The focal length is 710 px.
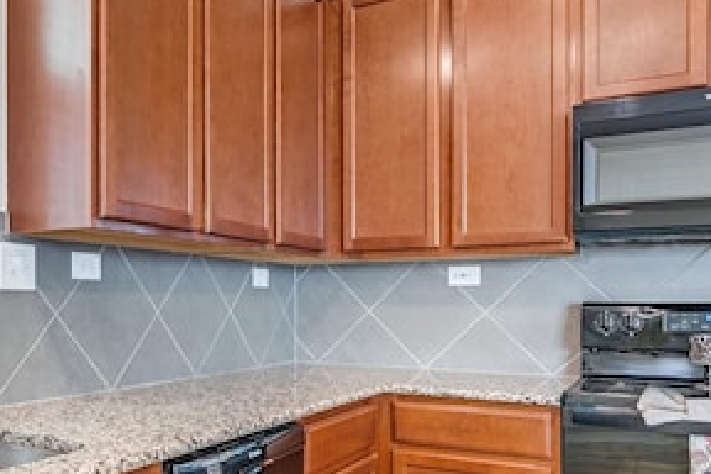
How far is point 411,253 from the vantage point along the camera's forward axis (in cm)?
279

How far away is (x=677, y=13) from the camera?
249 centimetres

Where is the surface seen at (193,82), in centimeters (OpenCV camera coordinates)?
(-47, -44, 201)

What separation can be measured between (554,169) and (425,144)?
443 mm

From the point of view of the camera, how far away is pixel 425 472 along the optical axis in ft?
7.94

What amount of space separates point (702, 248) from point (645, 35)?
29.6 inches

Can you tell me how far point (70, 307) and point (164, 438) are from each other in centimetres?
70

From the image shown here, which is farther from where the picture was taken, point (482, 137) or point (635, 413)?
point (482, 137)

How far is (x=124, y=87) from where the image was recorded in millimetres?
1719

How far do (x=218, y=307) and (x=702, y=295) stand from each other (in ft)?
5.43

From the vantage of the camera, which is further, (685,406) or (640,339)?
(640,339)

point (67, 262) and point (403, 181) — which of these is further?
point (403, 181)

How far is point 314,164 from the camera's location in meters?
2.77

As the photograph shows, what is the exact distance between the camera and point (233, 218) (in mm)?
2185

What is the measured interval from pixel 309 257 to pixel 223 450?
1.34 metres

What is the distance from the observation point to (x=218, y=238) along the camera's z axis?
2102 mm

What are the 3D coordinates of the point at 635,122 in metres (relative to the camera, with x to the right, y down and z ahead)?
(0.81, -0.34, 2.46)

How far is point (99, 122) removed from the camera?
1.63m

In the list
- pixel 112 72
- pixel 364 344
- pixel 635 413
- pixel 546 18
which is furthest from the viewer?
pixel 364 344

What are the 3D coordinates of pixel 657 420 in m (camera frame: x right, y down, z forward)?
(0.78, 0.51, 2.13)

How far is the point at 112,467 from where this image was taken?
3.83 ft

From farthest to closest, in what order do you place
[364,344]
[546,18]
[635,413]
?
[364,344] → [546,18] → [635,413]

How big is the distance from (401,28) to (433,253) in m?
0.85
